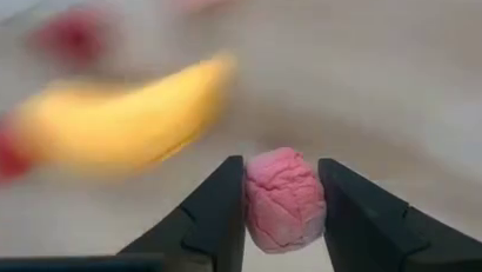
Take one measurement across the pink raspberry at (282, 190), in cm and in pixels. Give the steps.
True size ~ 2.6 cm
Edge pixels: (277, 149), (291, 249)
Apparent size = sqrt((291 - 277)**2 + (249 - 149)**2) = 101 px
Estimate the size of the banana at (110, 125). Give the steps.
True size ~ 10.4 cm
Edge pixels: (15, 144), (226, 103)
Apparent size = sqrt((226 - 15)**2 + (144 - 103)**2) = 215 px
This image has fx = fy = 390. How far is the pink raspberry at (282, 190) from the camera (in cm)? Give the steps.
Distance from the camera = focal length * true size / apparent size = 390 * 2.6 / 101 = 10.0 cm
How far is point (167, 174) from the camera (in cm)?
19.3
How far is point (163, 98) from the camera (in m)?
0.163
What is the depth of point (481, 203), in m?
0.175
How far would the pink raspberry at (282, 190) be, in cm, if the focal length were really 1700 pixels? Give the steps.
Distance from the camera = focal length * true size / apparent size = 1700 * 2.6 / 101 = 43.8 cm
